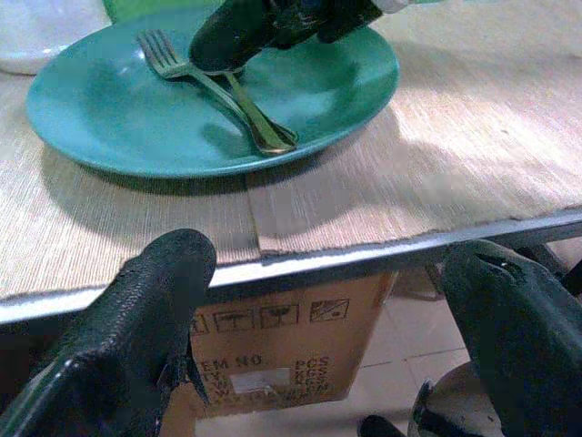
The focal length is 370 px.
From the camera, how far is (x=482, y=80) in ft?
0.955

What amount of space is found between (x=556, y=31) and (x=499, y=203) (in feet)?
0.882

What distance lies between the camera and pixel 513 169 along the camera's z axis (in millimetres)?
221

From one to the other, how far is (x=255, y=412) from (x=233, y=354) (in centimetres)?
31.3

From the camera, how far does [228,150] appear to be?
0.229m

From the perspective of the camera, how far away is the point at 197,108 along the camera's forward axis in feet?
0.847

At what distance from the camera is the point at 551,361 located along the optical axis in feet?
0.206

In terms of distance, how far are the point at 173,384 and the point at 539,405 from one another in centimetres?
6.9

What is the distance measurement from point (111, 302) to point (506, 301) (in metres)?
0.075

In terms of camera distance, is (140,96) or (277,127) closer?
(277,127)

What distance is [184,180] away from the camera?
215 millimetres

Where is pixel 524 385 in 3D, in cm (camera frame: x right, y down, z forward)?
(4.3, 3.1, 6.8)

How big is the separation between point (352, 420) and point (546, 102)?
28.35 inches

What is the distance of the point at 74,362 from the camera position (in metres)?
0.054

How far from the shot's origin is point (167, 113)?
0.255 meters

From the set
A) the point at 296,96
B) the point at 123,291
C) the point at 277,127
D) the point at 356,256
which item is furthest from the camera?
the point at 296,96

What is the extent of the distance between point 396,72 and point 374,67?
0.023 m

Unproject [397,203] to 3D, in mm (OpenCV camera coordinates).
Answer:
(57, -9, 203)

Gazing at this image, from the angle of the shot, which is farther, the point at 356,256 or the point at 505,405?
the point at 356,256

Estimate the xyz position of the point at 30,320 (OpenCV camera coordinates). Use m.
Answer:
(-0.116, 0.044, 0.163)

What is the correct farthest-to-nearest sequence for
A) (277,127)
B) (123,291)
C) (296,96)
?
(296,96) → (277,127) → (123,291)

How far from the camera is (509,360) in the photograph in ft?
0.238

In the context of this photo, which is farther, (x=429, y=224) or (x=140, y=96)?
(x=140, y=96)
